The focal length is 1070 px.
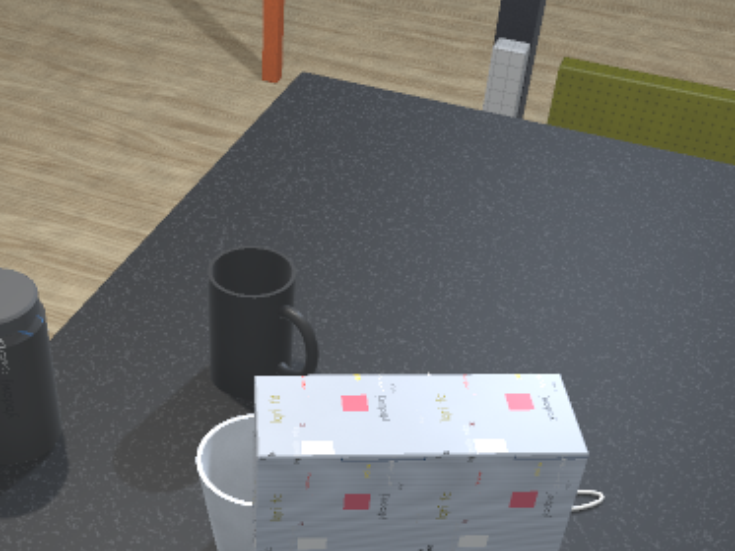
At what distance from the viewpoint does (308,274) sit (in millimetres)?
979

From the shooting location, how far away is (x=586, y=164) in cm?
118.2

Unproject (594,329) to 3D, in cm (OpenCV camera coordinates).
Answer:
(19.6, 4.8, 94.6)

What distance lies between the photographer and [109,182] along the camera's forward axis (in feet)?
8.606

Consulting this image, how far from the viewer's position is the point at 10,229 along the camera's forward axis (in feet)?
7.964

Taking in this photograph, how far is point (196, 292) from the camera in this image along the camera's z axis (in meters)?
0.945

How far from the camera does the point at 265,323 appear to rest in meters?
0.796

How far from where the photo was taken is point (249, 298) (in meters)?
0.779

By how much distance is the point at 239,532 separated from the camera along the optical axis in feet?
2.152

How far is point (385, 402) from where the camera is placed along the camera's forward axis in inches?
21.16
